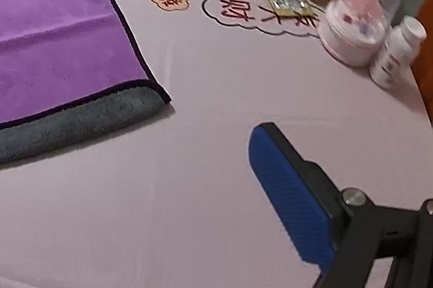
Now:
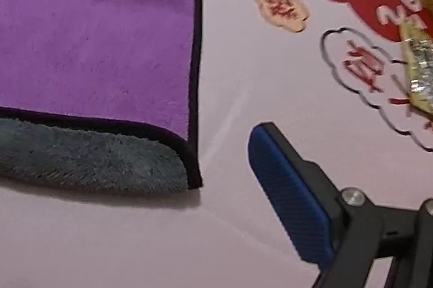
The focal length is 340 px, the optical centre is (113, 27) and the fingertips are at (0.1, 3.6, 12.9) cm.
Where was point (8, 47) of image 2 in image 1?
[31, 82]
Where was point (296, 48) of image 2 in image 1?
[188, 17]
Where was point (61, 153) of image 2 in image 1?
[94, 114]
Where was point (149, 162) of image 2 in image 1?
[139, 99]
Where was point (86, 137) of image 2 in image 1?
[102, 101]
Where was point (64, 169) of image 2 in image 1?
[100, 121]
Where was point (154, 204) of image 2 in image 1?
[152, 120]
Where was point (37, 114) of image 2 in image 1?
[71, 103]
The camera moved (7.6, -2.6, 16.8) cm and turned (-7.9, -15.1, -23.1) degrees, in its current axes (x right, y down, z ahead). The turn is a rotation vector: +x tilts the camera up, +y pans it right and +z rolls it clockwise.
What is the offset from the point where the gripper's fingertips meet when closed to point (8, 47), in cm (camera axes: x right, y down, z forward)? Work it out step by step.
In image 1: (31, 82)
Lens distortion: small
With the camera's turn undone = (31, 82) rotated by (7.9, 15.1, 23.1) degrees = (115, 17)
Shift in x = 115 − 8 = 107 px
Pixels from centre = 115 − 113 = 2 px
Depth = (focal length × move right − pixels from centre × move ahead) / shift = (340 × 7.6 − 2 × 16.8) / 107 = (2584 − 33.6) / 107 = 2550.4 / 107 = 23.8 cm
Right of the camera ≈ -7.6 cm
Down from the camera ≈ 1.4 cm
Offset = (right, down, depth) − fingertips = (-7.6, 1.4, 23.8) − (0.1, 3.6, 12.9) = (-7.7, -2.2, 10.9) cm
Between the fingers? no
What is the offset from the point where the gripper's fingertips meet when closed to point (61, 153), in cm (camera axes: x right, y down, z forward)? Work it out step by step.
In image 1: (94, 114)
Lens distortion: small
With the camera's turn undone = (94, 114) rotated by (7.9, 15.1, 23.1) degrees = (158, 71)
Shift in x = 158 − 61 = 97 px
Pixels from centre = 158 − 113 = 45 px
Depth = (focal length × move right − pixels from centre × move ahead) / shift = (340 × 7.6 − 45 × 16.8) / 97 = (2584 − 756) / 97 = 1828 / 97 = 18.8 cm
Right of the camera ≈ -3.1 cm
Down from the camera ≈ 7.3 cm
Offset = (right, down, depth) − fingertips = (-3.1, 7.3, 18.8) − (0.1, 3.6, 12.9) = (-3.2, 3.7, 5.9) cm
Between the fingers? no
